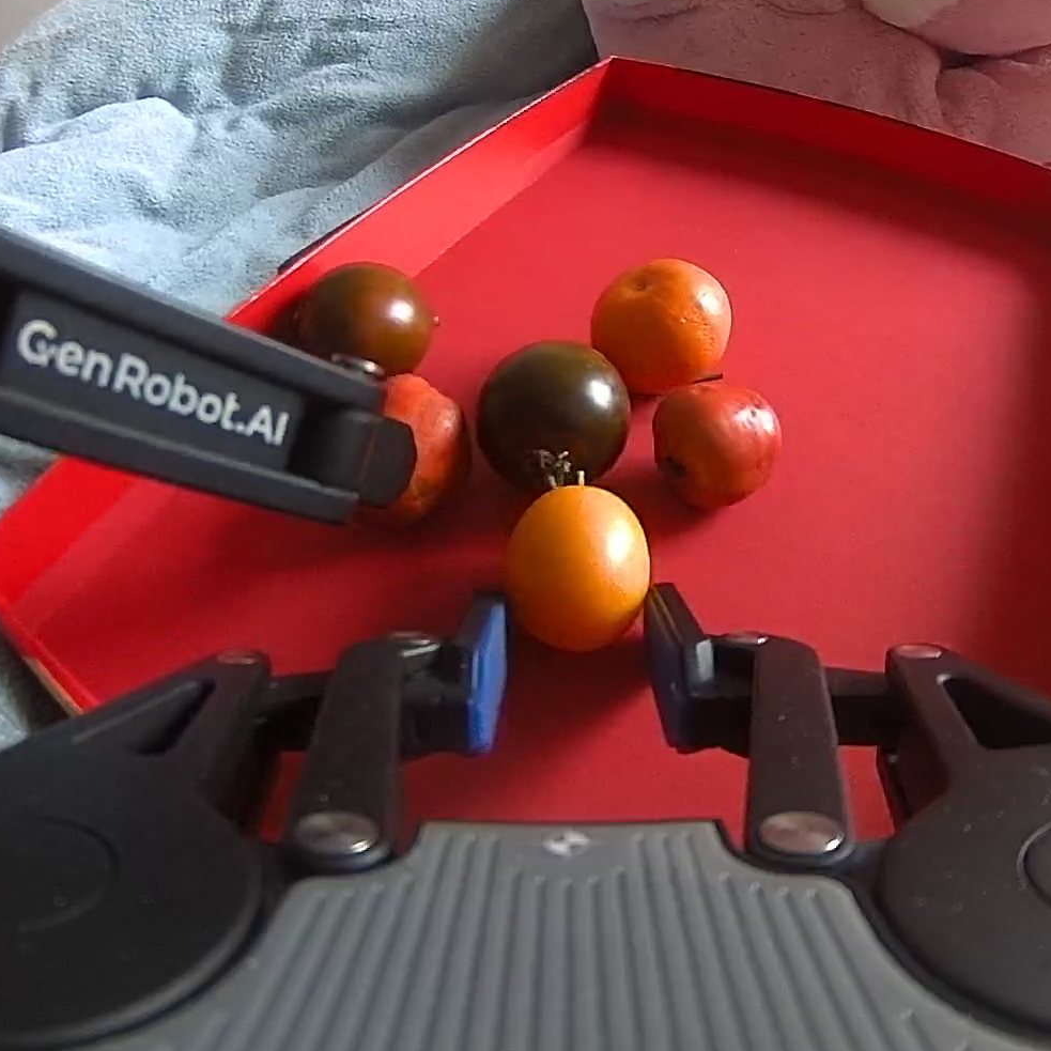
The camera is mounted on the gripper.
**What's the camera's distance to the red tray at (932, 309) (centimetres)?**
It's roughly 24.9 centimetres from the lens.

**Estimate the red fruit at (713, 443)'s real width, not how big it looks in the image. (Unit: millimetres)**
Roughly 32 millimetres.

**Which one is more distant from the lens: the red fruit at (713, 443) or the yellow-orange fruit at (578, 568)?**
The red fruit, it's more distant.

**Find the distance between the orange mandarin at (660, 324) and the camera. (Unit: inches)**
Maybe 8.1 inches.

